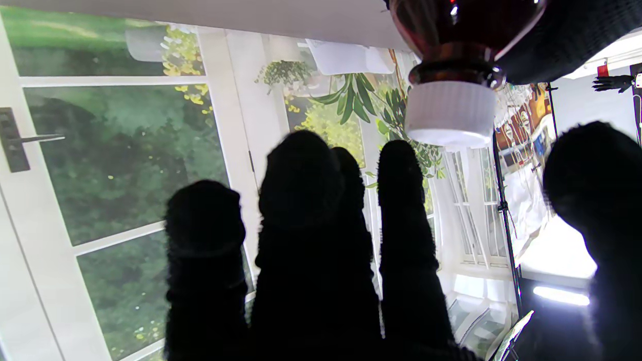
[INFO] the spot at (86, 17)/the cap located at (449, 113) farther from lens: the spot at (86, 17)
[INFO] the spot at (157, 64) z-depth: 41.3 cm
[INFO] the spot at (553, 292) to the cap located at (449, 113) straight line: 234.6 cm
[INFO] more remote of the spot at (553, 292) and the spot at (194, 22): the spot at (553, 292)
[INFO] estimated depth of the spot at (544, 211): 229.2 cm
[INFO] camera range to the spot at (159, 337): 41.9 cm
